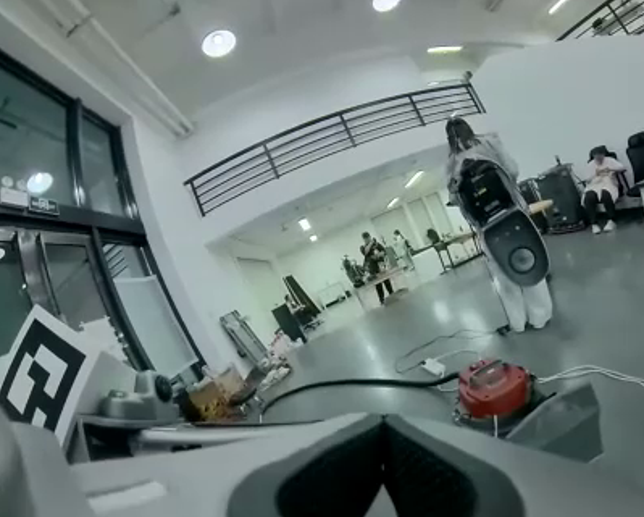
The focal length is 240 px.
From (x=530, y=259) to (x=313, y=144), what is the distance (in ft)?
13.660

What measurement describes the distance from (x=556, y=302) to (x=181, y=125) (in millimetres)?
6028

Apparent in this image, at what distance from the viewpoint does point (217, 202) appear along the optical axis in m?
4.416

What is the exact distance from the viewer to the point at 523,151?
3.461 meters

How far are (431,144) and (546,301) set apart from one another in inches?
161.31

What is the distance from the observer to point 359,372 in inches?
80.67

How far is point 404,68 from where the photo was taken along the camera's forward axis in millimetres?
4547

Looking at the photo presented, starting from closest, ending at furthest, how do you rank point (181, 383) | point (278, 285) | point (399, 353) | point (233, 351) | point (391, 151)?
point (399, 353) → point (181, 383) → point (233, 351) → point (391, 151) → point (278, 285)

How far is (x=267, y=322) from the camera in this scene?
5.224 meters

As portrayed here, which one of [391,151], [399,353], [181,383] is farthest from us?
[391,151]

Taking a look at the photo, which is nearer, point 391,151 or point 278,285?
point 391,151

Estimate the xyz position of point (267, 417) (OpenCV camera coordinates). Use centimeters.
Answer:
(-57.8, 144.3, 203.1)

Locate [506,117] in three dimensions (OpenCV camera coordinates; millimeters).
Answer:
(3373, -2964, 3666)

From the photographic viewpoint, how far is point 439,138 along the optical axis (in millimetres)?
4315

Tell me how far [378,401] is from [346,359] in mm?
1088

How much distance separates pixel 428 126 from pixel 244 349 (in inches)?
203.95

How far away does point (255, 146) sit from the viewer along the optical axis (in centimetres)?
443.7

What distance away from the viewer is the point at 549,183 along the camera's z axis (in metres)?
2.754

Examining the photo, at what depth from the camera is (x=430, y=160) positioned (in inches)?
196.11

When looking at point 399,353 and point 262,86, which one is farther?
point 262,86

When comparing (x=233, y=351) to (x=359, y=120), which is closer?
(x=233, y=351)

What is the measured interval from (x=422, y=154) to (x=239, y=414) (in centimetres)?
513.5

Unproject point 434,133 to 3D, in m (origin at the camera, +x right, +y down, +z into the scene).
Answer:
(2.103, -2.576, 4.332)
